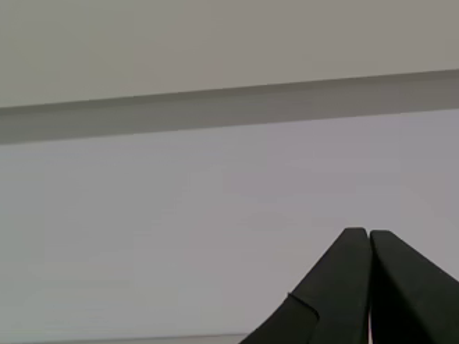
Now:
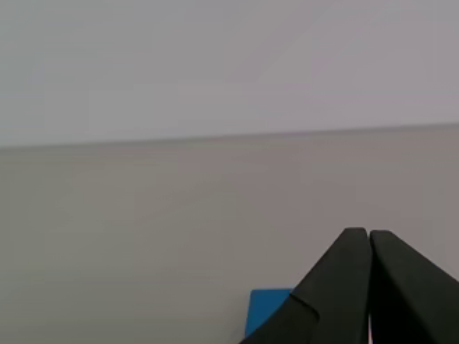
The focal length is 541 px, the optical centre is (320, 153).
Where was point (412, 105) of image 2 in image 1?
hidden
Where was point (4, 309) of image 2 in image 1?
out of view
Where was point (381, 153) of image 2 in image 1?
out of view
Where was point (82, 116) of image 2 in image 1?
[89, 314]
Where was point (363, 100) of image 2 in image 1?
hidden
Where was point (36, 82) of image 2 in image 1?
[48, 283]
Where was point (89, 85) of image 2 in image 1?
[99, 286]
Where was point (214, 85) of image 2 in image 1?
[220, 286]
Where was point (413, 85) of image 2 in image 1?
hidden
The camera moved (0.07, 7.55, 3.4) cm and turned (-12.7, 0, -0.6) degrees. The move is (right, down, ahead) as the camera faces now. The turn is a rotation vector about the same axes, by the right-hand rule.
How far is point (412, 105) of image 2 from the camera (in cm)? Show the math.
Same point in image 1: hidden, so can't triangulate
Depth ≈ 51.5 cm
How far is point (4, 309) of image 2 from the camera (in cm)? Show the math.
Same point in image 1: out of view, so can't triangulate
Depth ≈ 41.9 cm
